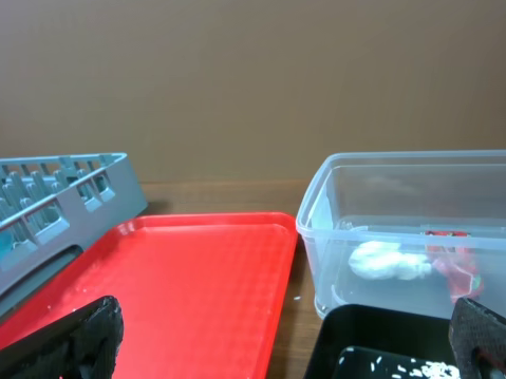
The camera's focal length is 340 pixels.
**Question:** Fingertips to the red tray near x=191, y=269: how far?
**Answer:** 13.9 inches

